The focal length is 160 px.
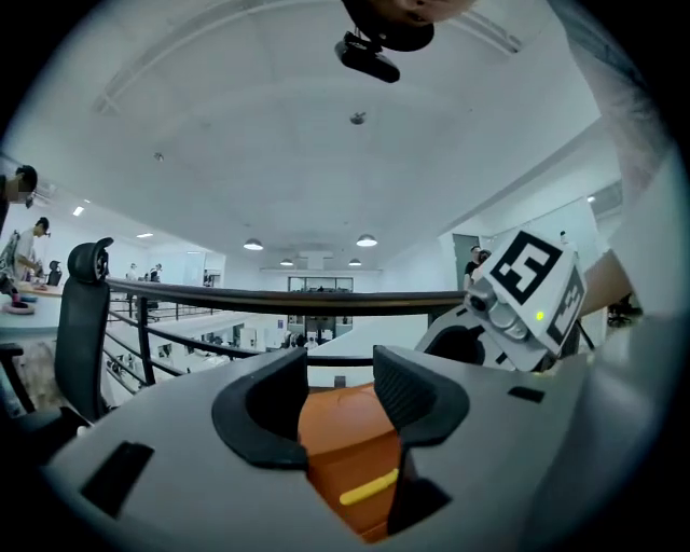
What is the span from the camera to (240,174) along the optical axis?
234.0 cm

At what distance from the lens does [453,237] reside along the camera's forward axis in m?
2.888

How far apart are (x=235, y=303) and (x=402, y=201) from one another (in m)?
3.705

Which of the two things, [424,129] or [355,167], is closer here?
[424,129]

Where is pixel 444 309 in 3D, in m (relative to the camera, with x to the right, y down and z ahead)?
(0.308, 0.112, 0.452)

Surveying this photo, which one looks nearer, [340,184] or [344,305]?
[344,305]

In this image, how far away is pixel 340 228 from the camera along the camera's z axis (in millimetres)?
4363

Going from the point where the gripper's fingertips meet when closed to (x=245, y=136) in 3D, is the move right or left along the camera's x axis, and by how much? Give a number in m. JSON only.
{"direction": "left", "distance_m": 1.444}

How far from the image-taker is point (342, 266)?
591.0 centimetres

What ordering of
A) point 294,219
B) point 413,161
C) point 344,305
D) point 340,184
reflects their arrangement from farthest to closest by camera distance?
point 294,219 → point 340,184 → point 413,161 → point 344,305

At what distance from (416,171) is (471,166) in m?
1.135

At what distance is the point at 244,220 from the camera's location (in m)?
3.643

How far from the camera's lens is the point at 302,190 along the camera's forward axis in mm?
2946

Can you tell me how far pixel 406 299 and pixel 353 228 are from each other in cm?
417.4

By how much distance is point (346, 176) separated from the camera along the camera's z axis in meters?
2.675

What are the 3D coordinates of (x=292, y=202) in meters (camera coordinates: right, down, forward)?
(-1.127, -1.548, 3.248)

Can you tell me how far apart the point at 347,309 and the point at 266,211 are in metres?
3.861

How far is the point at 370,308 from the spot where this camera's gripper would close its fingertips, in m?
0.327

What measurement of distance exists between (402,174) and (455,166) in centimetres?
99.4

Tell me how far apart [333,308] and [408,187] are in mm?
3315

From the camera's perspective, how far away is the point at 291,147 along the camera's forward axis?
6.663ft

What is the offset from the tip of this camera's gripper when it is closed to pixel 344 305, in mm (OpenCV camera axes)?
(-10, 30, 311)

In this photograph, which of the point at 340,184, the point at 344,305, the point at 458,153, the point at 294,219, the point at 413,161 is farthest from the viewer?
the point at 294,219

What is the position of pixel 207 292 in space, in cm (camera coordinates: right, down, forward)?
(-40.5, 5.6, 39.4)

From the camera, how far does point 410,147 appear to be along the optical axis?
2.015m

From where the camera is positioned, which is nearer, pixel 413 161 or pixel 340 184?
pixel 413 161
